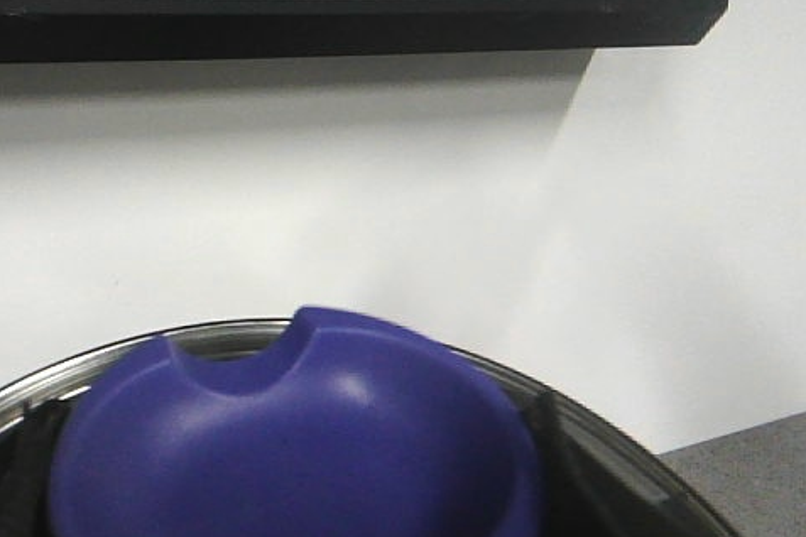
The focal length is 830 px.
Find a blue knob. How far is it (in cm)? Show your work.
Position in the image: (318, 500)
Edges: (49, 487), (538, 487)
Size in the image = 538 - 49 = 489 px
Physical size ~ 4.9 cm
Distance = focal length * physical size / size in the image = 830 * 4.9 / 489 = 8.3 cm
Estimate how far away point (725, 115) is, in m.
0.53
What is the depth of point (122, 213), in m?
0.39
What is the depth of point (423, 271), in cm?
47.4
